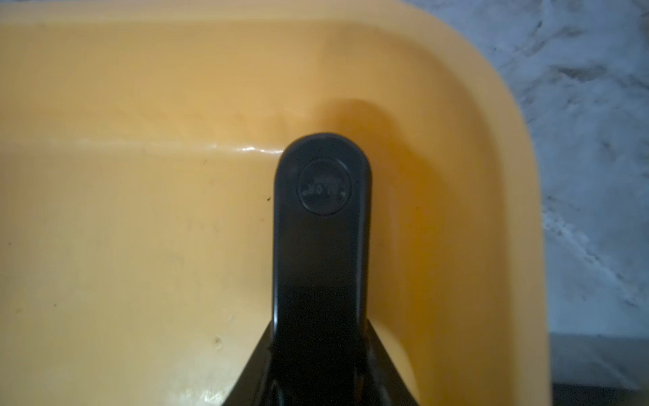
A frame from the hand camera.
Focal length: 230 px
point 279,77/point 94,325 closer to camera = point 279,77
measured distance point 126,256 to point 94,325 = 4.1 cm
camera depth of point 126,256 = 12.5 cm
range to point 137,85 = 9.0 cm
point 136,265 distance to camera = 12.4 cm
